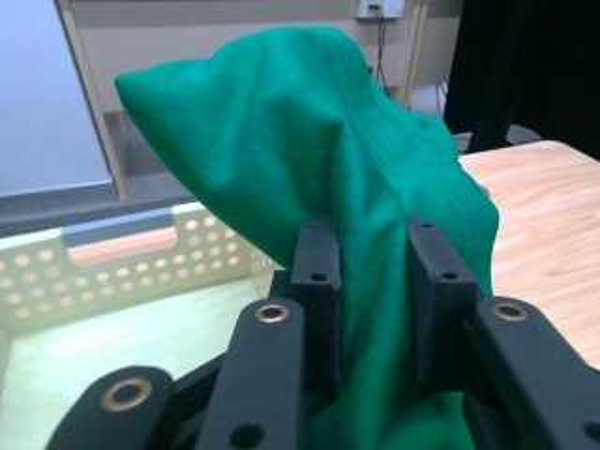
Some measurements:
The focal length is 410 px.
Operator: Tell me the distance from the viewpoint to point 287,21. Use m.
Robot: 1.35
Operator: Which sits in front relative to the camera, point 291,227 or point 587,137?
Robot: point 291,227
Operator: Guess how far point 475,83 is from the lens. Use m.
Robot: 1.45
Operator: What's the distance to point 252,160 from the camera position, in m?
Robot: 0.10
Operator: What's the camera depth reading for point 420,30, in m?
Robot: 1.50
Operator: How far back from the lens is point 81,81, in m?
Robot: 1.24
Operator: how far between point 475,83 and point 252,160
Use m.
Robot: 1.59
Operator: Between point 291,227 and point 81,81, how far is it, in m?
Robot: 1.38
